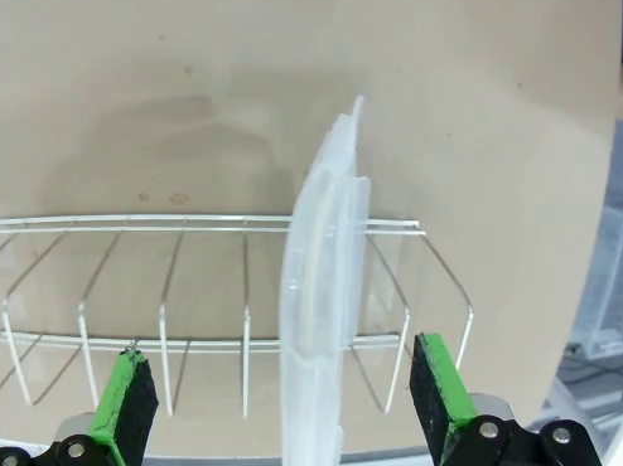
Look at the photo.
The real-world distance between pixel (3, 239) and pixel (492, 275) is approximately 13.6 inches.
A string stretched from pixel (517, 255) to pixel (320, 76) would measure 7.1 inches.
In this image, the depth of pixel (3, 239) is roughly 10.7 inches.
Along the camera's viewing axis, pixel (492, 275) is 11.9 inches out.
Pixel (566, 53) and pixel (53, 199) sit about 14.1 inches from each other.
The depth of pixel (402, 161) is 10.9 inches.
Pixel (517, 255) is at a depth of 11.8 inches.
